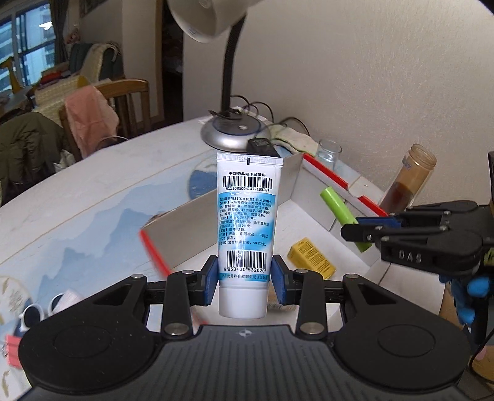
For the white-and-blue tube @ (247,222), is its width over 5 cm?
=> no
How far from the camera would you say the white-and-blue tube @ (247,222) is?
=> Estimated at 14 cm.
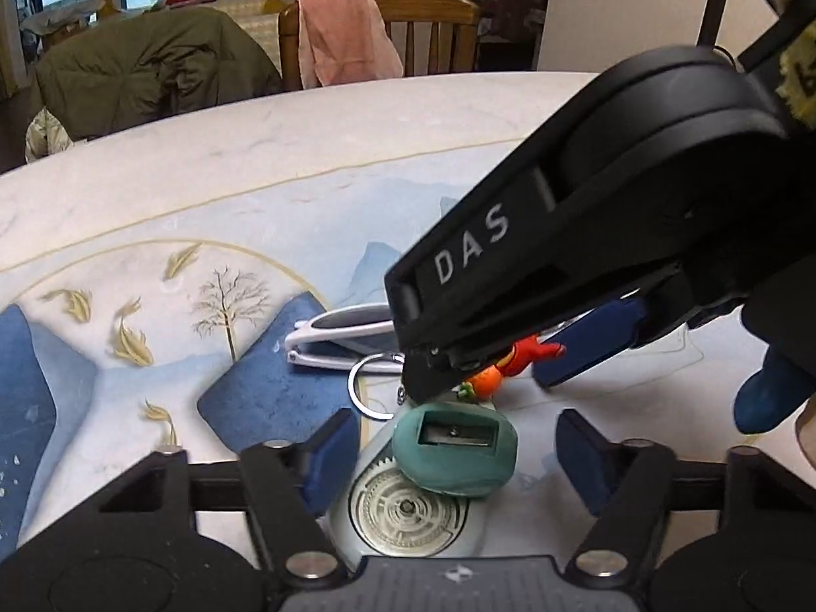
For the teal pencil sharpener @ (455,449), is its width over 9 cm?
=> no
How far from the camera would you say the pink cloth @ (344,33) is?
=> Estimated at 90 cm.
